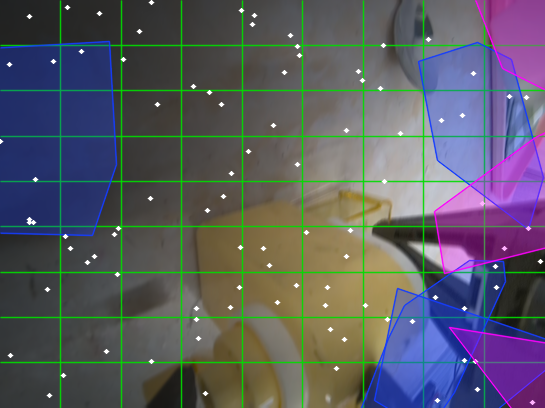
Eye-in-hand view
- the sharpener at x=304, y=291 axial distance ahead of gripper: 0.7 centimetres
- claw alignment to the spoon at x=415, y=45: 9.2 centimetres to the right, then 8.7 centimetres up
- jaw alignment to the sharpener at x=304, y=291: 1.2 centimetres to the right, then 2.4 centimetres up
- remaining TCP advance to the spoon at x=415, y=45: 13.8 centimetres
